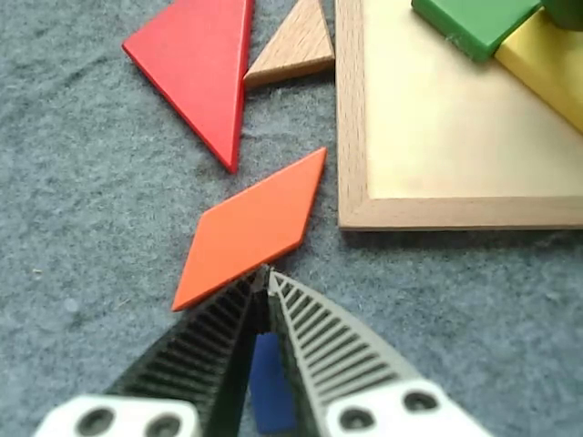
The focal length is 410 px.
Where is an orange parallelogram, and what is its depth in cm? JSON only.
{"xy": [251, 228], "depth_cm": 13.8}
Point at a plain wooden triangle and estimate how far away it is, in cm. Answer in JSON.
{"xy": [293, 45], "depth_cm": 15.1}
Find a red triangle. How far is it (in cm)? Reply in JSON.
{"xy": [200, 68], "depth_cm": 15.2}
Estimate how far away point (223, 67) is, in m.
0.151
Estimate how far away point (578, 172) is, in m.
0.137
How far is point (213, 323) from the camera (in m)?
0.102
